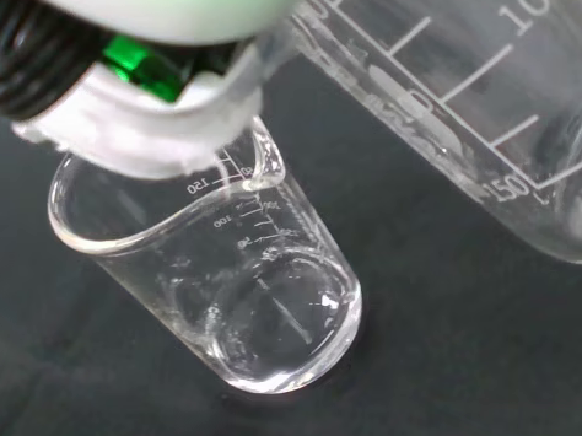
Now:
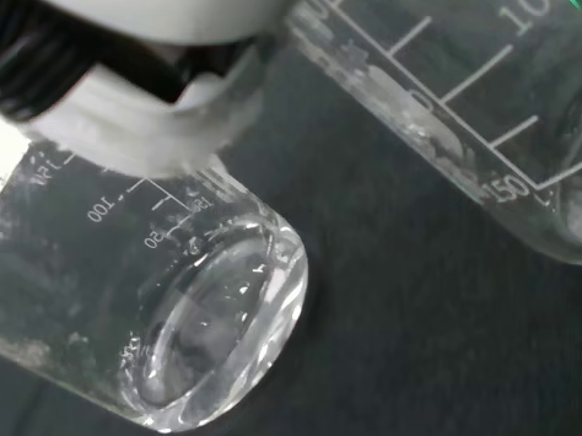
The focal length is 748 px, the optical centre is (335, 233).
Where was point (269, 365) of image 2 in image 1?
[325, 369]
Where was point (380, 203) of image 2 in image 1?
[421, 281]
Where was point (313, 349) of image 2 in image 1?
[361, 372]
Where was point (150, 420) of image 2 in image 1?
[233, 380]
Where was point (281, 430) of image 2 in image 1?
[334, 420]
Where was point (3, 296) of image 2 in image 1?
[199, 306]
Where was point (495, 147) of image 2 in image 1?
moved
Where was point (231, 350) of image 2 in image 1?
[303, 353]
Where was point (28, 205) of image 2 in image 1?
[235, 257]
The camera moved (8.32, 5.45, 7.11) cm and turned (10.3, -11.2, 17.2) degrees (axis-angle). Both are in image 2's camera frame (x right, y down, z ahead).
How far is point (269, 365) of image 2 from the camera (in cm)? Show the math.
Same point in image 1: (325, 369)
Lens distortion: small
Corrected for the turn = (325, 369) rotated by (-10.3, 11.2, -17.2) degrees = (540, 491)
Parallax in x = 540 - 269 = 271 px
Pixels from centre = 540 - 335 = 205 px
Depth = (focal length · move right - pixels from centre · move ahead) / parallax = (748 · 8.32 - 205 · 7.11) / 271 = (6223.36 - 1457.55) / 271 = 4765.81 / 271 = 17.6 cm
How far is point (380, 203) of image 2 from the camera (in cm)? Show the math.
Same point in image 1: (421, 281)
Lens distortion: small
Corrected for the turn = (421, 281) rotated by (-10.3, 11.2, -17.2) degrees = (609, 370)
Parallax in x = 609 - 380 = 229 px
Pixels from centre = 609 - 335 = 274 px
Depth = (focal length · move right - pixels from centre · move ahead) / parallax = (748 · 8.32 - 274 · 7.11) / 229 = (6223.36 - 1948.14) / 229 = 4275.22 / 229 = 18.7 cm
